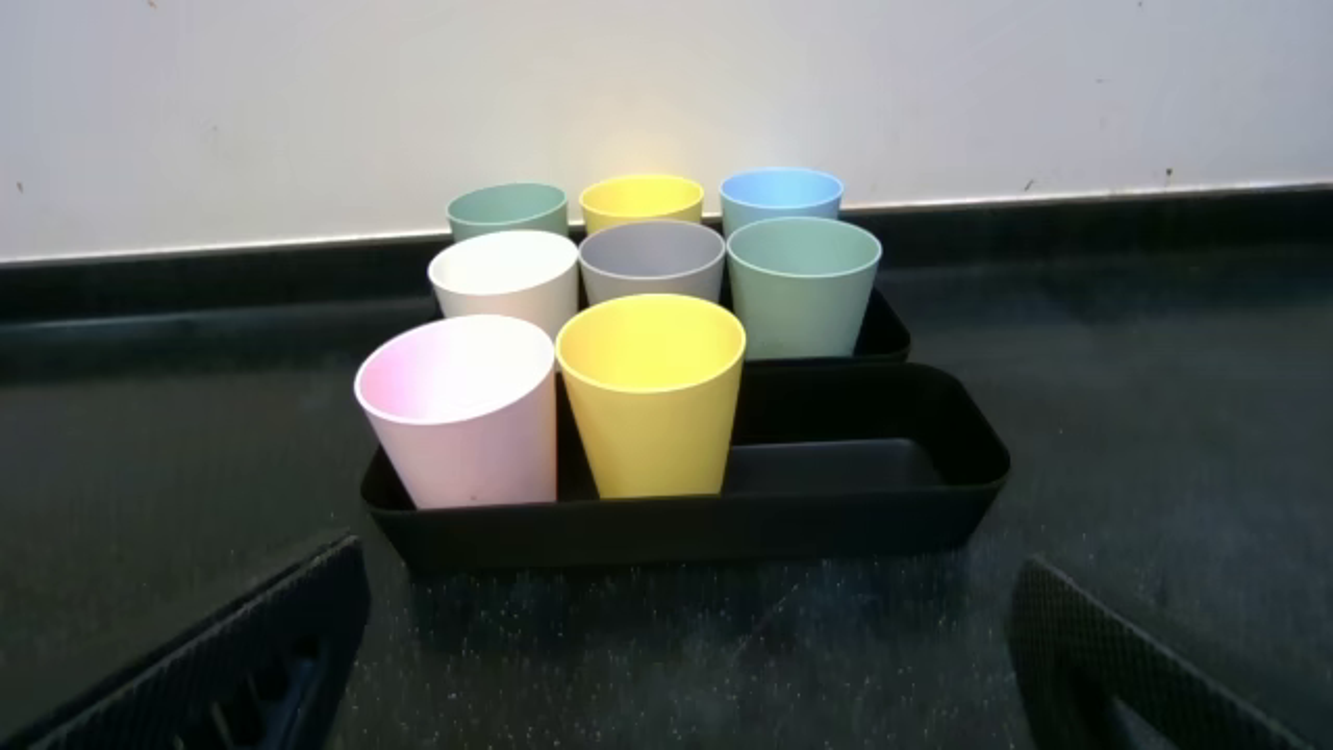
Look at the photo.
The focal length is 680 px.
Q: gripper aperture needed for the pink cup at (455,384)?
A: The width across the pink cup at (455,384) works out to 0.067 metres.
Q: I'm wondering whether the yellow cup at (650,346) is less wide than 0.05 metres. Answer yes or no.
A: No.
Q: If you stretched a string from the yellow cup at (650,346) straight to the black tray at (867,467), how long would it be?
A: The distance of the yellow cup at (650,346) from the black tray at (867,467) is about 0.124 metres.
